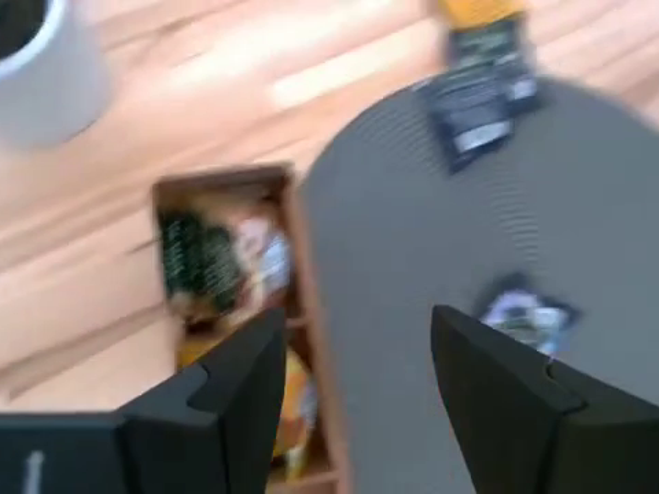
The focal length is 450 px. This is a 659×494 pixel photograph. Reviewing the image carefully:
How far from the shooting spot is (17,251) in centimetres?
26.5

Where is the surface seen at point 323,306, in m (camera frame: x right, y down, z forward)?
(-0.004, 0.038, 0.284)

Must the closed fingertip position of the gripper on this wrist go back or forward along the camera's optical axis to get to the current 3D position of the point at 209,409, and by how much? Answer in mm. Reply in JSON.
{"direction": "back", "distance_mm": 51}

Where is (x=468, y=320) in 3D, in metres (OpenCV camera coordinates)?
(0.030, 0.016, 0.096)

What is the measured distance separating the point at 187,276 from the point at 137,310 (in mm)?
94

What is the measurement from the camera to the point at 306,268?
0.791 ft

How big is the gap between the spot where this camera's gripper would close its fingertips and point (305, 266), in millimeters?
133

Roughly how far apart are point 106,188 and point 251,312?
138 mm

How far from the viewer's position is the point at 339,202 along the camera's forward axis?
30.2 centimetres

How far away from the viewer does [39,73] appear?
0.23m

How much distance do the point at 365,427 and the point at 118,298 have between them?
17.1 centimetres

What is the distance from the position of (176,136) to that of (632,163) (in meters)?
0.34

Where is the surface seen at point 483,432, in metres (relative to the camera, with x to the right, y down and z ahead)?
(0.028, 0.034, 0.080)

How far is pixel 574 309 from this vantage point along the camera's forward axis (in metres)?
0.30

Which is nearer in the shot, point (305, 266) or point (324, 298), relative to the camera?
point (305, 266)

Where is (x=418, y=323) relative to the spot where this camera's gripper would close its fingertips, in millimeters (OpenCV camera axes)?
(50, 30, 183)

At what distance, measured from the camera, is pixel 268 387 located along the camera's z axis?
84mm

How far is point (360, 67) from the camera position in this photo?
1.083 ft

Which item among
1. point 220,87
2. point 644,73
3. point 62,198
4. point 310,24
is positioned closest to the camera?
point 62,198

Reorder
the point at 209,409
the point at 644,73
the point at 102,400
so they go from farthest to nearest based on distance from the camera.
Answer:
the point at 644,73 → the point at 102,400 → the point at 209,409

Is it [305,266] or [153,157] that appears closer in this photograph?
[305,266]

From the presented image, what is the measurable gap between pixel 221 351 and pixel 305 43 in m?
0.30

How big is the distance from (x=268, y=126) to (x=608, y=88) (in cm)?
27.7

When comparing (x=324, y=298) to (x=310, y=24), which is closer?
(x=324, y=298)

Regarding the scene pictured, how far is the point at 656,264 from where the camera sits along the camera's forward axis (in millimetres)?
330

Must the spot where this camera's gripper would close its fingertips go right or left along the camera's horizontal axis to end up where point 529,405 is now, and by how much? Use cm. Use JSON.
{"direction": "right", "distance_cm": 2.2}

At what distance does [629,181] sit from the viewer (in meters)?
0.34
